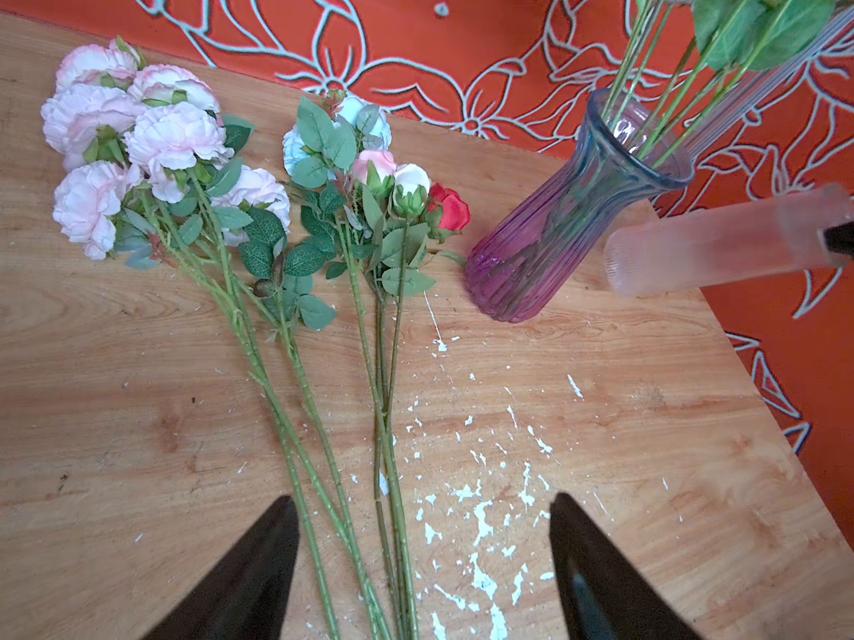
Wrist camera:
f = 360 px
> To push the vase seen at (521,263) toward the pale pink bloom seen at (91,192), which side of the vase does my hand go on, right or left, from the camera's view?
Right.
> If a wiper moved rightward across the whole photo, which would it pass later, the pale pink bloom or the vase?
The vase.
